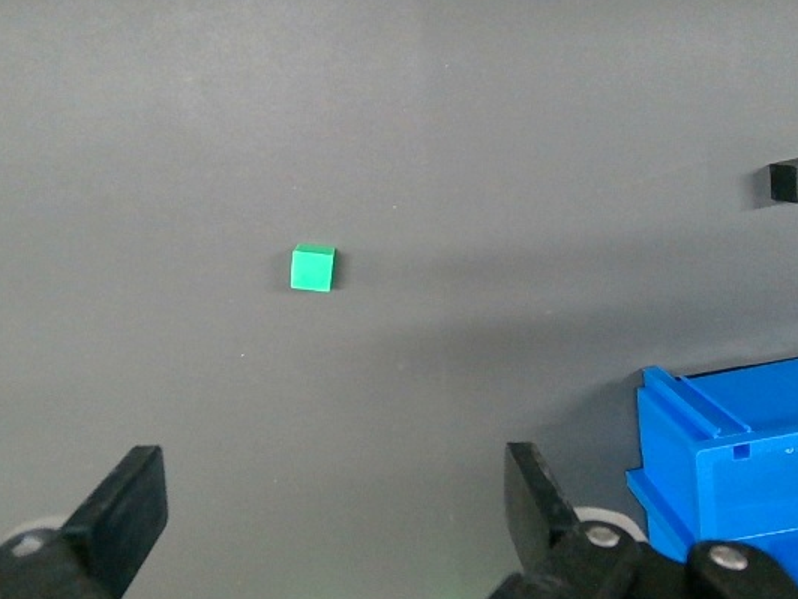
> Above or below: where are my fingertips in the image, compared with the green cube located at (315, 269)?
below
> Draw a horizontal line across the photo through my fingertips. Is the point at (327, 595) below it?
yes
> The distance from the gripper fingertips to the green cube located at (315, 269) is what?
385 millimeters
